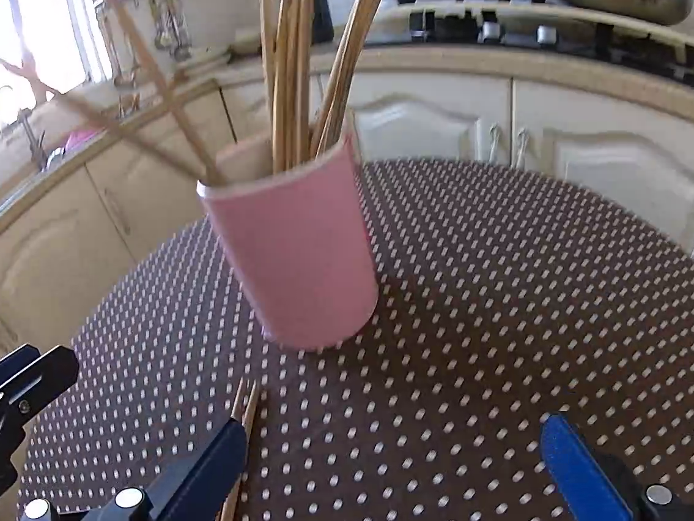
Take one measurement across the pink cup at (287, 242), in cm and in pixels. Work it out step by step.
Actual size ≈ 7.7 cm
Endpoints: (225, 254), (365, 228)
Size in the image = √((365 - 225)² + (254 - 228)²) = 142 px
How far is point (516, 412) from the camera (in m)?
0.181
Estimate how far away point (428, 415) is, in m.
0.187
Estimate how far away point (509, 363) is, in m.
0.202
